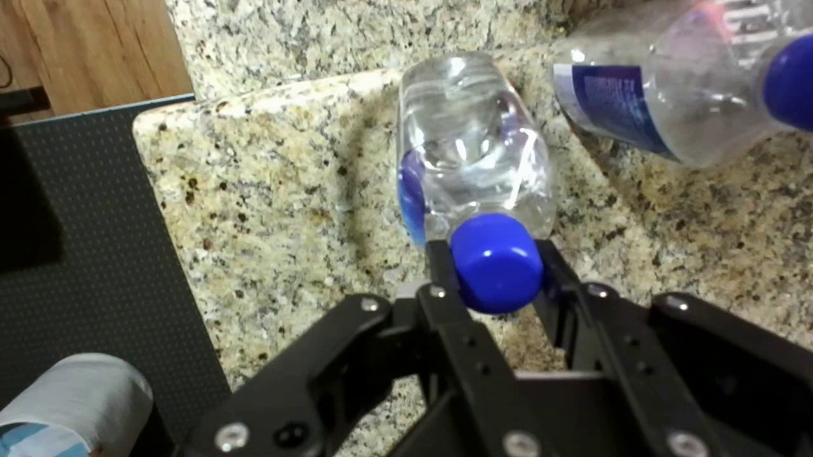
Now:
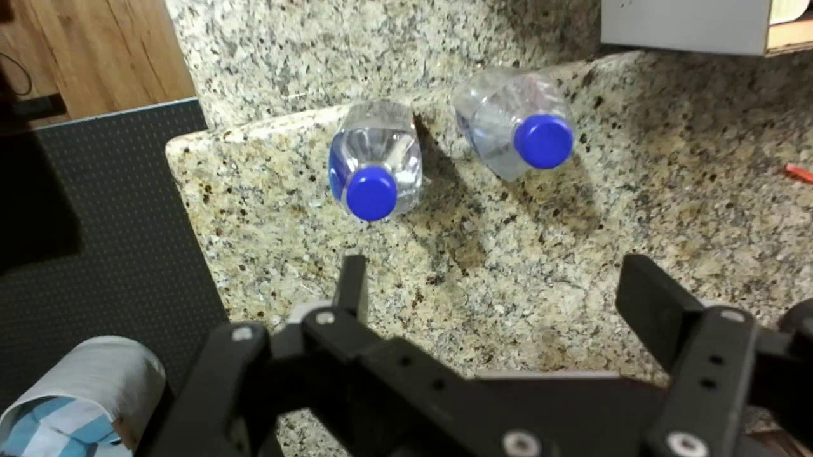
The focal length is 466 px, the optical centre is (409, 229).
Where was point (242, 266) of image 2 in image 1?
[240, 292]
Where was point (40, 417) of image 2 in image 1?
[11, 445]
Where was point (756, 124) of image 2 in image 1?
out of view
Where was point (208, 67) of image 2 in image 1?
[200, 25]
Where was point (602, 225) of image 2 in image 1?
[742, 242]
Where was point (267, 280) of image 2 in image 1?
[273, 311]
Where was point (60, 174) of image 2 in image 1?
[42, 175]
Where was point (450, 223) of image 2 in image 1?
hidden
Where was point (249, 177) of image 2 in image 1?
[252, 167]
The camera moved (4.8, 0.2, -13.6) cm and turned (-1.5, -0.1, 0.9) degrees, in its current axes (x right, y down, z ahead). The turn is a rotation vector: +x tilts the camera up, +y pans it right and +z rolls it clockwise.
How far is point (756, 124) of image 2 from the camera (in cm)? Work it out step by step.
Same point in image 1: out of view, so can't triangulate
Depth by eye: about 44.5 cm
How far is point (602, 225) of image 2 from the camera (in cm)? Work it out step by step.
Same point in image 1: (742, 242)
Lens distortion: small
Corrected for the turn = (742, 242) rotated by (1.5, 0.1, -0.9) degrees = (743, 225)
Disparity in x = 743 - 602 = 141 px
Pixels from centre = 743 - 409 = 334 px
Depth = (focal length * move right - pixels from centre * move ahead) / disparity = (466 * 4.8 - 334 * (-13.6)) / 141 = (2236.8 - (-4542.4)) / 141 = 6779.2 / 141 = 48.1 cm
